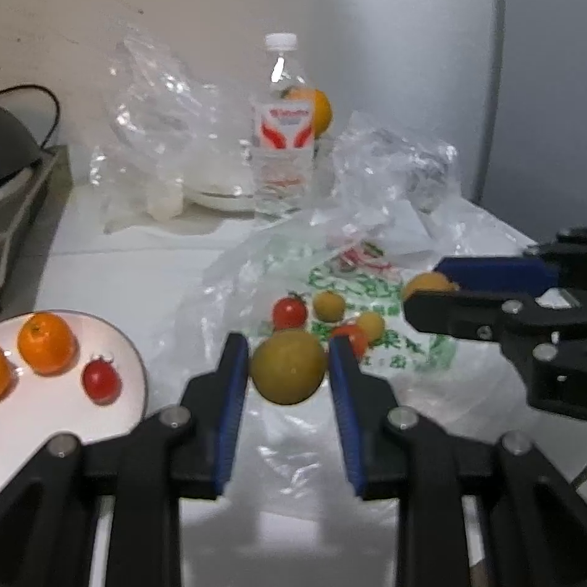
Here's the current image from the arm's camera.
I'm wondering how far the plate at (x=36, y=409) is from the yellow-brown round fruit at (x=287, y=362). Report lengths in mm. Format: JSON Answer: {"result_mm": 202}
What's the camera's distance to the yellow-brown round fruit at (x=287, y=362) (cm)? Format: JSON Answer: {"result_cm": 11.2}
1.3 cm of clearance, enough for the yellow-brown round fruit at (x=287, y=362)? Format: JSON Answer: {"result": false}
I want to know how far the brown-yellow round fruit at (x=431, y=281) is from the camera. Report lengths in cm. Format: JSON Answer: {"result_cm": 15.2}
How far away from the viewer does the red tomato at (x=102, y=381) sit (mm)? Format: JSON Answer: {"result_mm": 205}
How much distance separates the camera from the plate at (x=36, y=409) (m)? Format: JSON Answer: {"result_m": 0.198}
